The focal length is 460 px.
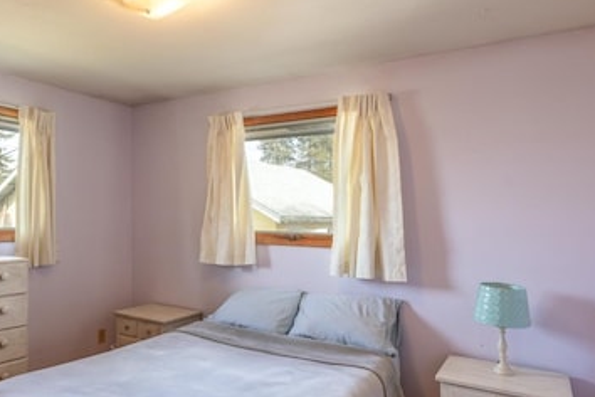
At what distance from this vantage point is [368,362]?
2331 mm

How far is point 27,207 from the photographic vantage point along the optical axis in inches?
117

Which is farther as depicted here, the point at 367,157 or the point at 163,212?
the point at 163,212

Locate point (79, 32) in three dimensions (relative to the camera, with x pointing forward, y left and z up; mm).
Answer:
(2391, 1165, 872)

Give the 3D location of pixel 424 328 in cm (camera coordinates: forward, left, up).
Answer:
(277, -72, -78)

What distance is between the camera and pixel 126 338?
3.29m

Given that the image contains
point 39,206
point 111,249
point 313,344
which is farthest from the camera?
point 111,249

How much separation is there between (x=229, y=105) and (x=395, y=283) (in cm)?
178

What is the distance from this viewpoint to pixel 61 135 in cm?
333

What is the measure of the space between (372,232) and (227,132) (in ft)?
4.37

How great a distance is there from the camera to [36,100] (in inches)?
125

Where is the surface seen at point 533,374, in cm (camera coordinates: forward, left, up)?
(238, -114, -88)

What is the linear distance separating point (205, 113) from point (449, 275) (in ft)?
6.96

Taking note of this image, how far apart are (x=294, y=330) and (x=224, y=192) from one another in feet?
3.78

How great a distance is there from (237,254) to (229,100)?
1.18 m

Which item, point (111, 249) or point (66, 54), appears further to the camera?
point (111, 249)

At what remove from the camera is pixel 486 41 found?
272 centimetres

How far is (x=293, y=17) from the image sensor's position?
2353 mm

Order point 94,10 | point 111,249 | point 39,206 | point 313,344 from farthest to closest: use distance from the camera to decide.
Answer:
1. point 111,249
2. point 39,206
3. point 313,344
4. point 94,10

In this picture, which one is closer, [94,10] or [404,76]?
[94,10]

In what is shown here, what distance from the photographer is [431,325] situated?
276cm

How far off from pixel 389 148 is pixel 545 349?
1342 millimetres

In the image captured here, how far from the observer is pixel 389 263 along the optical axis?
2.77 metres
